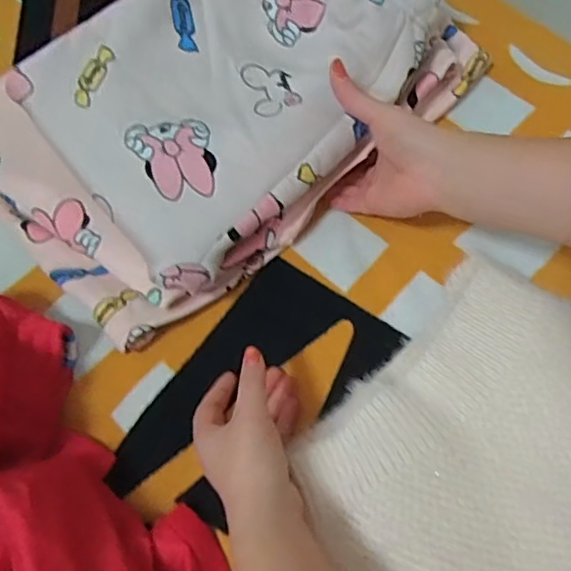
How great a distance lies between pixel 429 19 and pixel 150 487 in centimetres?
42.7

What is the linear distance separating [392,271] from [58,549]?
1.019ft

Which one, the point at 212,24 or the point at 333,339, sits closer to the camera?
the point at 333,339

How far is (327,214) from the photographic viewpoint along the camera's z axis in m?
0.49

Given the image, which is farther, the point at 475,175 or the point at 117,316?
the point at 117,316

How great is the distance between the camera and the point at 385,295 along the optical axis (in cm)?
44.9

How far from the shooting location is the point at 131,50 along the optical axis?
1.604ft

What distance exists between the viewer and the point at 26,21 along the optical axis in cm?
63.8

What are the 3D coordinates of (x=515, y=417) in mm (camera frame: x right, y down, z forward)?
(158, 91, 338)

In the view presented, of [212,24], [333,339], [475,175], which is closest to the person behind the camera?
[475,175]

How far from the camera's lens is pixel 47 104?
1.588 ft

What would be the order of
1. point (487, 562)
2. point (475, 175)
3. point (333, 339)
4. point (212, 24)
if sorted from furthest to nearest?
point (212, 24)
point (333, 339)
point (475, 175)
point (487, 562)

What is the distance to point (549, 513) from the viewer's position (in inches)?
11.71

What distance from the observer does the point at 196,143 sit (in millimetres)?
454

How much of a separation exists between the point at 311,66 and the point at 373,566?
0.38 meters

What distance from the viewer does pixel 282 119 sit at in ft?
1.48

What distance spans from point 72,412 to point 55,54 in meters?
0.28

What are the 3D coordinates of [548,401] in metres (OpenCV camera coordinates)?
(0.179, 0.078, 0.332)

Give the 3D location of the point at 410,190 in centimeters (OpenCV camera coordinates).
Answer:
(9.6, -6.8, 40.0)

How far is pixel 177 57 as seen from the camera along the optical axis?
0.49 meters

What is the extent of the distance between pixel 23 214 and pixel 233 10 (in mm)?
241

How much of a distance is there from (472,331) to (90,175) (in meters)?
0.31

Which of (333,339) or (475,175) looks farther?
(333,339)
